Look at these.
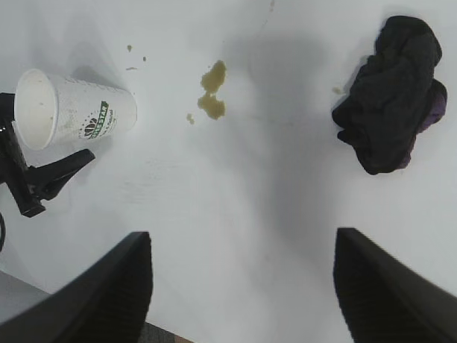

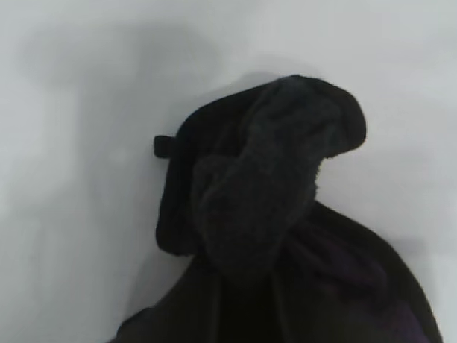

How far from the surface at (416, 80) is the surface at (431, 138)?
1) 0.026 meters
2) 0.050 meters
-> 1
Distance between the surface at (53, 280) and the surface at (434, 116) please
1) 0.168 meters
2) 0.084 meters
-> 1
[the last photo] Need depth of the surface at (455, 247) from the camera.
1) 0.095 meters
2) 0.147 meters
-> 2
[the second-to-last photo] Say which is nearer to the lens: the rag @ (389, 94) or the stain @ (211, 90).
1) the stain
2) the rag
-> 2
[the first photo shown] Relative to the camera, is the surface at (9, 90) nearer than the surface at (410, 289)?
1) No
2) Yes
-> 1
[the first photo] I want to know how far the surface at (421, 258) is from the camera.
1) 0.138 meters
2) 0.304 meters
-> 2
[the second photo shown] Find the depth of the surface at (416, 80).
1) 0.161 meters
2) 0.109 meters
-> 1
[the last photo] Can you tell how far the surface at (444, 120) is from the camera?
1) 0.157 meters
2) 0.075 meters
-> 1
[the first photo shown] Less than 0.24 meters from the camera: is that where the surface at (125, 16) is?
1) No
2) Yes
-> 1
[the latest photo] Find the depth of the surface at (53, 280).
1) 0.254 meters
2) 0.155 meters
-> 2
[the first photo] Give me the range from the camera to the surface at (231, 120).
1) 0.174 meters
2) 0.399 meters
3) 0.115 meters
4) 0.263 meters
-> 2
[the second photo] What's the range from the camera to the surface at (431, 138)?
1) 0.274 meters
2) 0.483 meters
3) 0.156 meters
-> 3
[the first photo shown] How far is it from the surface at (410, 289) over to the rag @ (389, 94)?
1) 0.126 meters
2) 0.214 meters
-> 2
